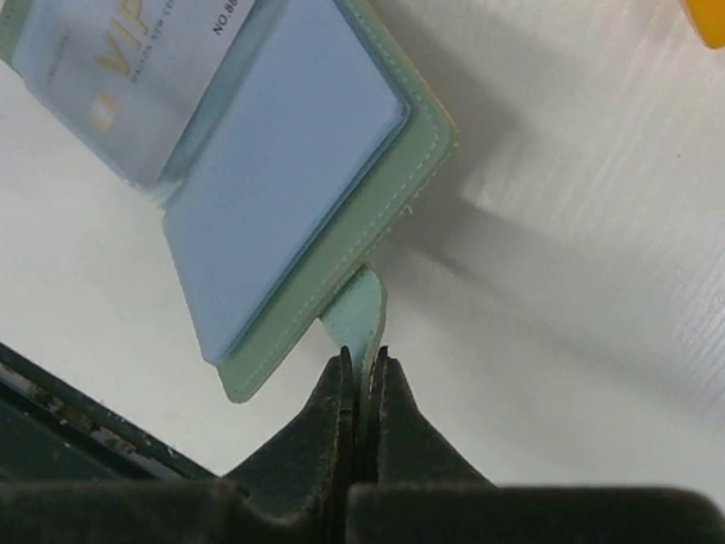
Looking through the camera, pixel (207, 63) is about 18.5 centimeters away.
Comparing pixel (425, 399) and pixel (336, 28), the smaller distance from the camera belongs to pixel (336, 28).
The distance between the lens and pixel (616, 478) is 18.6 centimeters.
